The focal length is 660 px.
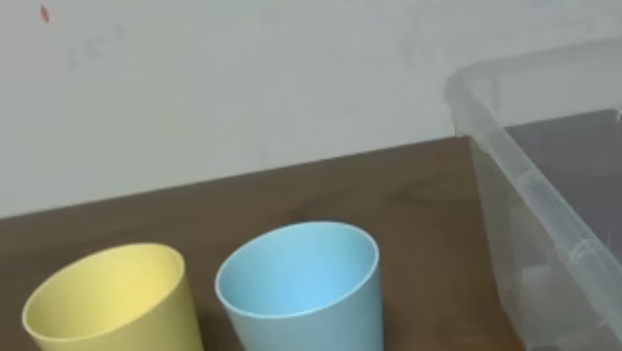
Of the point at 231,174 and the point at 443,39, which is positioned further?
the point at 231,174

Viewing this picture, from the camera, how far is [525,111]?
35.6 centimetres

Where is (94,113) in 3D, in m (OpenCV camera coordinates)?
(-0.184, -0.052, 0.610)

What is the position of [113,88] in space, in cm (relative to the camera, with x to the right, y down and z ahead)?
(-16.6, -7.2, 60.1)

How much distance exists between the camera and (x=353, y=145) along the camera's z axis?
619 millimetres

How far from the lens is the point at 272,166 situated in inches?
24.83

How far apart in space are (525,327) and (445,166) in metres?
0.245

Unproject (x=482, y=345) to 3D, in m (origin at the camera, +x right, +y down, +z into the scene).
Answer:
(0.096, 0.095, 0.355)

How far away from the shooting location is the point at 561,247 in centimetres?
19.1

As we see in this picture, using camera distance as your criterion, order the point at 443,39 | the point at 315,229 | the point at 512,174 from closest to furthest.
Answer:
1. the point at 512,174
2. the point at 315,229
3. the point at 443,39

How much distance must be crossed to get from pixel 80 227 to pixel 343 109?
0.252 metres

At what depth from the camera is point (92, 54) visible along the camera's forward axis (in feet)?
1.931

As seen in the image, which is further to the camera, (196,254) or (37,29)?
(37,29)

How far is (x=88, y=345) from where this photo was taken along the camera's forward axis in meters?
0.292

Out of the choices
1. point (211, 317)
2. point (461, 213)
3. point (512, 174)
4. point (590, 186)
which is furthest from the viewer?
point (461, 213)

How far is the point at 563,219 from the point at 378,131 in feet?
1.347

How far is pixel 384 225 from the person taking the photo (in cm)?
49.9

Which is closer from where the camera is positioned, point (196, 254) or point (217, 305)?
point (217, 305)

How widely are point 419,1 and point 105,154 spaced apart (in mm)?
308

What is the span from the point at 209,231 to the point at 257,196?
6.1 cm

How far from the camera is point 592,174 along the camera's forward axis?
0.373 m

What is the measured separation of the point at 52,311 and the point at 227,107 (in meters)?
0.306

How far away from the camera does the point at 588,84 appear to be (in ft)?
1.155
